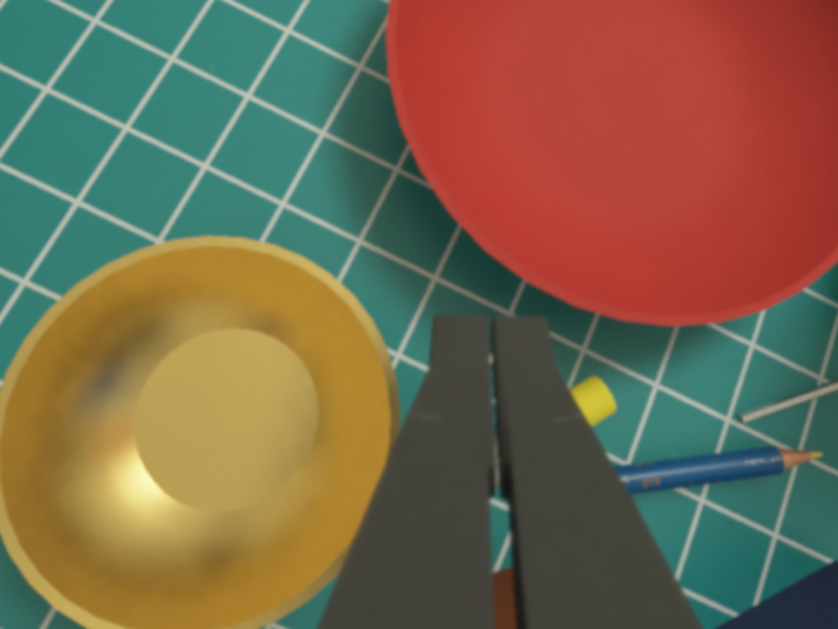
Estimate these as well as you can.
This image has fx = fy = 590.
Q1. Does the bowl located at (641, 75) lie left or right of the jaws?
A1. Right

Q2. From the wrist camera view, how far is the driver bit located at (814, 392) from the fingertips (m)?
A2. ~0.179m

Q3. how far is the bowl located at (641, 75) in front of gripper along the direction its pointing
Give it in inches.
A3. ~6.1in

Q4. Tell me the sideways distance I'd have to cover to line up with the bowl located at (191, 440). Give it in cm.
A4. 9.2cm to the left

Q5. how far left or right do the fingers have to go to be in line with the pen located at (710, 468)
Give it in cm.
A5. 8.2cm to the right

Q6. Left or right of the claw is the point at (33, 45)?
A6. Left

